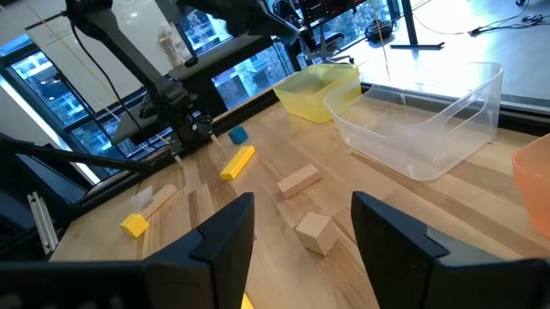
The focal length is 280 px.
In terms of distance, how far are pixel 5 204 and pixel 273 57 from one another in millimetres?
2571

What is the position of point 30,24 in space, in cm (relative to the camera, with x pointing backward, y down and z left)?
(-258.0, -122.2, 232.9)

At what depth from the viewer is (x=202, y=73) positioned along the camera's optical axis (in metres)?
1.097

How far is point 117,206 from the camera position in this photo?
0.657 metres

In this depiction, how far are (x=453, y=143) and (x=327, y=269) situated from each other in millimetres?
191

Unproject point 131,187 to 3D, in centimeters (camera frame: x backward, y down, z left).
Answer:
(-72.1, 8.5, 38.4)

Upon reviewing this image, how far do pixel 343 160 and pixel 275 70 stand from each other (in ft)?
8.952

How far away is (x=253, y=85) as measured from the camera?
2.977 meters

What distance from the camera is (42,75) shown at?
2.768 meters

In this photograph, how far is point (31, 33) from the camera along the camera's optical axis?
2.560 m

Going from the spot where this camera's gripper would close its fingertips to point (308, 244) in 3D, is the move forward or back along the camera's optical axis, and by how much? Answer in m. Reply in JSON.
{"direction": "forward", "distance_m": 0.195}

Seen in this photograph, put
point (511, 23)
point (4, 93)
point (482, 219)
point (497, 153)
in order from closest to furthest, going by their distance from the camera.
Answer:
point (482, 219) → point (497, 153) → point (511, 23) → point (4, 93)

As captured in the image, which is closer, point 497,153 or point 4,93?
point 497,153

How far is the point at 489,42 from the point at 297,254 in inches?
109.38

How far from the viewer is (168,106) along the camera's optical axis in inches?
26.17

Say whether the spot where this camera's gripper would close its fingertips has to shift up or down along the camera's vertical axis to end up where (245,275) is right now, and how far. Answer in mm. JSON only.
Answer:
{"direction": "down", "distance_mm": 20}

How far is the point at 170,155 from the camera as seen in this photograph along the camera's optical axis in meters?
0.737

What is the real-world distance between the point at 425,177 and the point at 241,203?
0.946ft

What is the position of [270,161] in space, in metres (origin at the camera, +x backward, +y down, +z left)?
(-0.519, 0.013, 0.017)

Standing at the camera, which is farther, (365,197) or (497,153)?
(497,153)

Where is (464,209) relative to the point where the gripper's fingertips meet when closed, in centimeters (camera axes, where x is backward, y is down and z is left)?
(-16.1, 3.4, -17.1)

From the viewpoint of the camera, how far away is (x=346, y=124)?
0.398m

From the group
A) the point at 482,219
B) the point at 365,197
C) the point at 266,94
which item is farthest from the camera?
the point at 266,94

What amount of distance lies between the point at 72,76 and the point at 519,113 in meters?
3.521

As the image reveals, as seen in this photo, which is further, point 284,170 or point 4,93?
point 4,93

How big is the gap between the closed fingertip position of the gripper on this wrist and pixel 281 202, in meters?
0.296

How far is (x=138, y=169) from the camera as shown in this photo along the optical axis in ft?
2.371
